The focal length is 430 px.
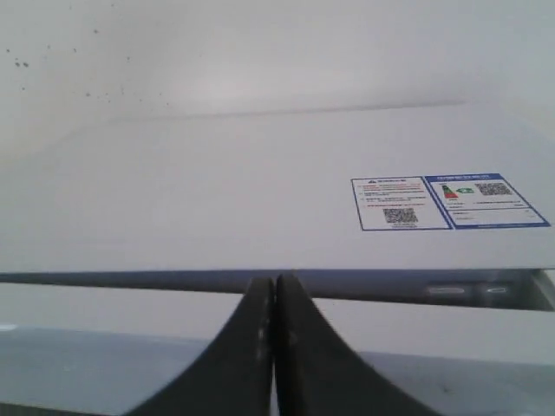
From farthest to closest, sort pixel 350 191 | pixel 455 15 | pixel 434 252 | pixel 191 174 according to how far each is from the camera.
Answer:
pixel 455 15 → pixel 191 174 → pixel 350 191 → pixel 434 252

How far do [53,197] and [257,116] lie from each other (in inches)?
8.63

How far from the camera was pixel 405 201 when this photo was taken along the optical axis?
250 millimetres

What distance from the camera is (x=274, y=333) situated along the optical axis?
0.095 metres

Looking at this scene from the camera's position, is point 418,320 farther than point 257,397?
Yes

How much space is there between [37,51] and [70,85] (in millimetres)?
45

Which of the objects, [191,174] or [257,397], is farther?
[191,174]

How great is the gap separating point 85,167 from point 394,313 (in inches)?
11.25

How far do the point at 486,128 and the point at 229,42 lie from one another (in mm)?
257

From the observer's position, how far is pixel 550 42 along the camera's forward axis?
41.2 cm

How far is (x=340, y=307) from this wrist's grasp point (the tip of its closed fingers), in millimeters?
64

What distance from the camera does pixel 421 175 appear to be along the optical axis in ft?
0.922

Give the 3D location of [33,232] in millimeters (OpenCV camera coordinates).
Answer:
(-146, 26, 260)

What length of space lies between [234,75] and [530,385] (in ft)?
1.255

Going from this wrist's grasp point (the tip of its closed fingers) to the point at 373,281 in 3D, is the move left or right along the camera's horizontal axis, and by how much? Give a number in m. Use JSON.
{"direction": "right", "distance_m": 0.046}

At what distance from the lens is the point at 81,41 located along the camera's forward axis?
1.481 feet

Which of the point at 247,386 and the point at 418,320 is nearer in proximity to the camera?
the point at 247,386

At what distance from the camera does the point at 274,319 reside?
0.095 metres

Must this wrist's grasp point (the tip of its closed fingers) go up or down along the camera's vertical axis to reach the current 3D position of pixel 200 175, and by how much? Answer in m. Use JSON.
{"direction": "up", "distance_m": 0.042}

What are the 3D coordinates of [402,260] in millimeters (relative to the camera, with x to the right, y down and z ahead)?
(59, 33, 201)

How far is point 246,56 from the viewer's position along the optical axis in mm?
444

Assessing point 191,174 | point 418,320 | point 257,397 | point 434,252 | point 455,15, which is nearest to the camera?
point 257,397

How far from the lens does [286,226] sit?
23.8cm

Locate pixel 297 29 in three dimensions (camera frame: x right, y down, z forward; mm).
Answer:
(21, -160, 427)

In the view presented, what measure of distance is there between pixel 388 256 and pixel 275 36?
0.983 feet

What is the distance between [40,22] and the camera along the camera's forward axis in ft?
1.460

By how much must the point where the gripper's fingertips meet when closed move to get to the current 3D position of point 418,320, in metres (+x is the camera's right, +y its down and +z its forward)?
(0.056, 0.019, 0.047)
